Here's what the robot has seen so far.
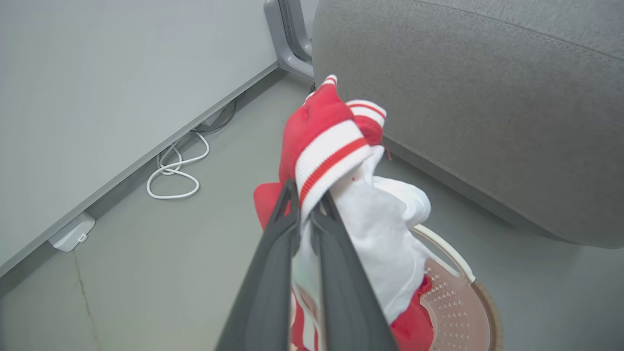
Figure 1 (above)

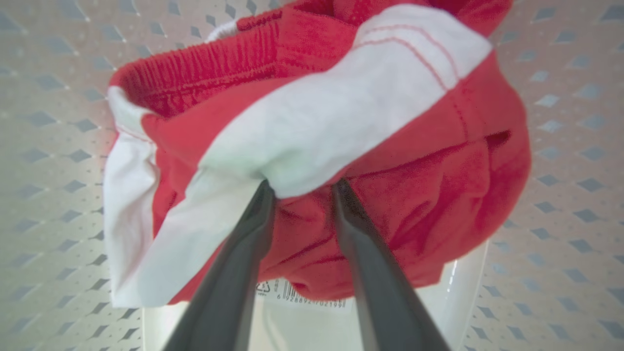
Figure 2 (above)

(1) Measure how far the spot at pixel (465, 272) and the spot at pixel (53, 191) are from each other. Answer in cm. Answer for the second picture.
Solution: 21 centimetres
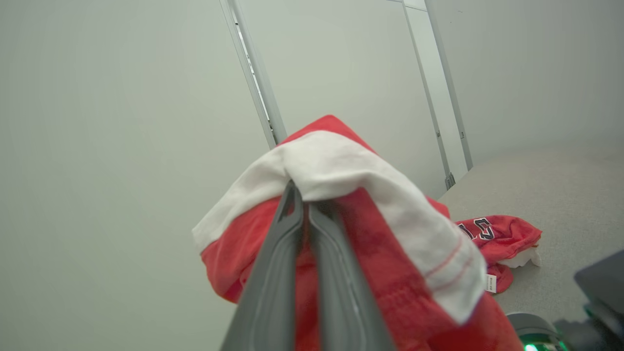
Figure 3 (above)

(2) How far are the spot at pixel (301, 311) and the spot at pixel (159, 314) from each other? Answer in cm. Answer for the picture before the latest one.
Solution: 9 centimetres
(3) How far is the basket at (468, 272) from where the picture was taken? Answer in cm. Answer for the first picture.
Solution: 27 centimetres
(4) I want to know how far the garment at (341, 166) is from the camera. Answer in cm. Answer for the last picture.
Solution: 8 centimetres
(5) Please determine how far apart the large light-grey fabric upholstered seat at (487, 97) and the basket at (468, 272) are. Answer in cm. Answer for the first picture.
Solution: 20 centimetres
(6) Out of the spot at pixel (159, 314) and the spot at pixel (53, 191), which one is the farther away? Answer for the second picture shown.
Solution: the spot at pixel (159, 314)
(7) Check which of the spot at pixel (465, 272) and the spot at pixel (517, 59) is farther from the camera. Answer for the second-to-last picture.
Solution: the spot at pixel (465, 272)
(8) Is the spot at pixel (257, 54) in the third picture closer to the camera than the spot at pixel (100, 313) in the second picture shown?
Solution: nope
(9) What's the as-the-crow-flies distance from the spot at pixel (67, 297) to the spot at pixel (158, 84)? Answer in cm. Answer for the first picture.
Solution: 51 centimetres
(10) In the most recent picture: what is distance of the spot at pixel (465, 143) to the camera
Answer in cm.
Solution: 137 centimetres
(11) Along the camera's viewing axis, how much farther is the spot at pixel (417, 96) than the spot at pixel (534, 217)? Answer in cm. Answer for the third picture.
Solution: 81 centimetres
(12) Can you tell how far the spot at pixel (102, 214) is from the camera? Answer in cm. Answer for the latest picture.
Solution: 48 centimetres
